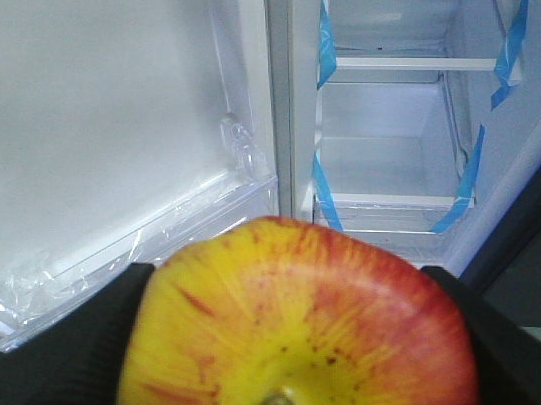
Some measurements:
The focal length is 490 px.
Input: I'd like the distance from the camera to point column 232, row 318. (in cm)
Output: 8 cm
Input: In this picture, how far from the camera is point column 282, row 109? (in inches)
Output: 21 in
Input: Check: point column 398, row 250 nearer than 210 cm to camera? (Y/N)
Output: Y
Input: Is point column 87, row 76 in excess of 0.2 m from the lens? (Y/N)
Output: Y
